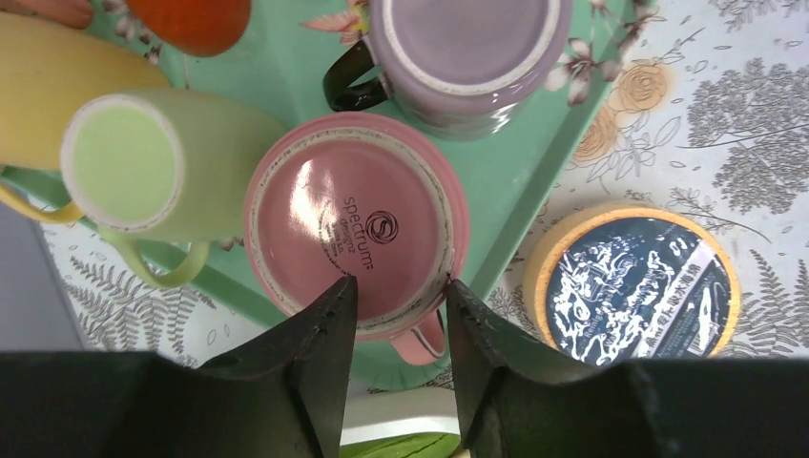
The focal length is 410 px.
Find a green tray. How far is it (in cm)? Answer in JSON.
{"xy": [515, 162], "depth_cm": 25.0}
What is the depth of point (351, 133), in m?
0.139
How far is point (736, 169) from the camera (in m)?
0.241
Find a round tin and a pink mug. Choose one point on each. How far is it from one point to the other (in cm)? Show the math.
Round tin: at (634, 286), depth ≈ 21.8 cm
Pink mug: at (353, 229), depth ≈ 14.5 cm
Difference across the image ≈ 14.4 cm
Depth difference = 21.8 - 14.5 = 7.3 cm
Distance = sqrt(difference across the image^2 + depth difference^2) = sqrt(14.4^2 + 7.3^2) = 16.1 cm
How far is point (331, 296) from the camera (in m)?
0.120
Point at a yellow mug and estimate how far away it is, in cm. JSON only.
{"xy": [48, 86], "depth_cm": 18.9}
